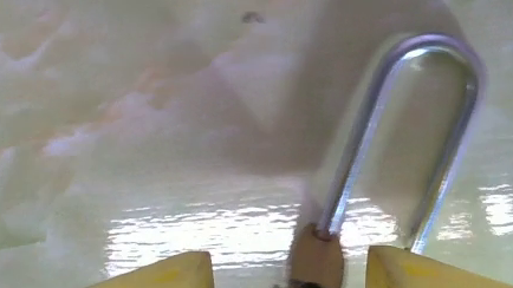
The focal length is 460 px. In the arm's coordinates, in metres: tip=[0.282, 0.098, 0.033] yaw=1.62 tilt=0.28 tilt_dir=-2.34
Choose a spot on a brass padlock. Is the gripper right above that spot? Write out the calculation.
Brass padlock: pixel (310, 273)
Going straight down, the gripper lands at: (306, 213)
Offset right in the image ≈ 0.003 m
Offset up in the image ≈ -0.006 m
Image right, in the arm's axes = (cos(yaw), sin(yaw)) = (cos(1.62), sin(1.62)) = (-0.049, 0.999)
Image up, in the arm's axes = (-sin(yaw), cos(yaw)) = (-0.999, -0.049)
Move = offset right × image right + offset up × image up = 0.003 × (-0.049, 0.999) + (-0.006) × (-0.999, -0.049) = (0.006, 0.003) m
Target = tip + move = (0.282, 0.098) + (0.006, 0.003) = (0.288, 0.101) m
Distance to move = √(0.006² + 0.003²) = 0.007 m
Lined up (within 0.02 m)? 0.007 < 0.02, so yes
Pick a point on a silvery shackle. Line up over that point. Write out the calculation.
Silvery shackle: pixel (408, 113)
Going straight down, the gripper lands at: (306, 213)
Offset right in the image ≈ 0.024 m
Offset up in the image ≈ 0.027 m
Image right, in the arm's axes = (cos(yaw), sin(yaw)) = (cos(1.62), sin(1.62)) = (-0.049, 0.999)
Image up, in the arm's axes = (-sin(yaw), cos(yaw)) = (-0.999, -0.049)
Move = offset right × image right + offset up × image up = 0.024 × (-0.049, 0.999) + 0.027 × (-0.999, -0.049) = (-0.028, 0.023) m
Target = tip + move = (0.282, 0.098) + (-0.028, 0.023) = (0.254, 0.121) m
Distance to move = √((-0.028)² + 0.023²) = 0.036 m
Lined up before the move (within 0.02 m)? 0.036 ≥ 0.02, so no
